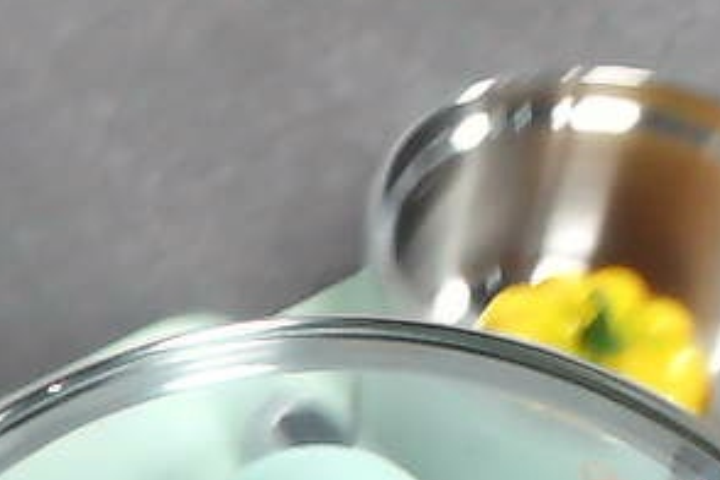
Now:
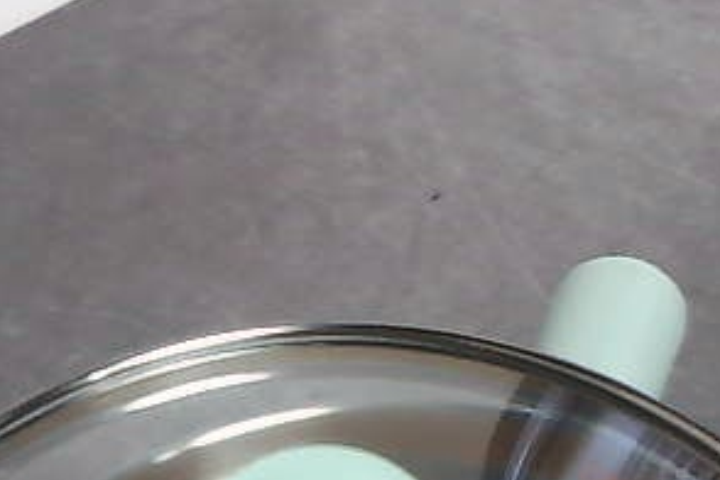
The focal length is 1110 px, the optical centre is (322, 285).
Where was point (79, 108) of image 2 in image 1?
out of view
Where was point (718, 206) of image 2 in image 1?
out of view
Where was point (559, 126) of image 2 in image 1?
out of view
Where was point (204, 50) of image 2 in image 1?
out of view
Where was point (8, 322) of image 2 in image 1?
[369, 34]
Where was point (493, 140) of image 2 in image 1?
out of view
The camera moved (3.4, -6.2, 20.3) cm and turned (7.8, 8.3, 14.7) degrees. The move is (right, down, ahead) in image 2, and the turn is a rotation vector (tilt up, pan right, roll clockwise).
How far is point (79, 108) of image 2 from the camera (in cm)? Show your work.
Same point in image 1: out of view, so can't triangulate
Depth by eye ≈ 57.2 cm
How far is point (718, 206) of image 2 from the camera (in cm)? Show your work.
Same point in image 1: out of view, so can't triangulate
Depth by eye ≈ 48.8 cm
